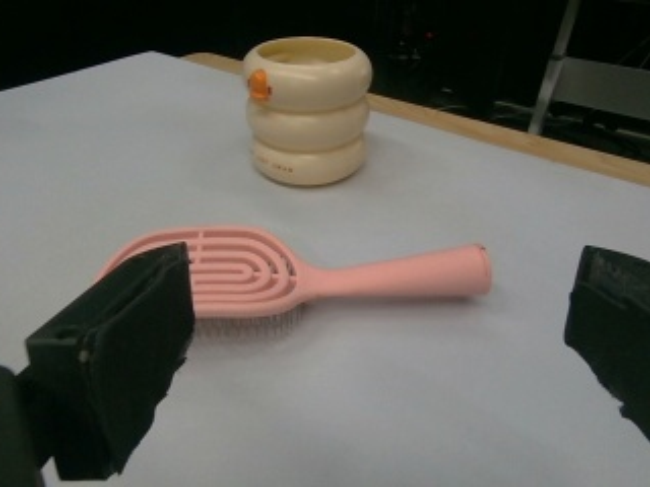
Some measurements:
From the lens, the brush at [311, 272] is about 25.0 cm away.
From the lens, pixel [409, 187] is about 37.0 cm away.
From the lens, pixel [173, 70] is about 61.3 cm away.
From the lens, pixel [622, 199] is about 35.5 cm away.
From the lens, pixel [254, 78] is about 31.9 cm away.
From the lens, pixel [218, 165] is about 40.0 cm away.
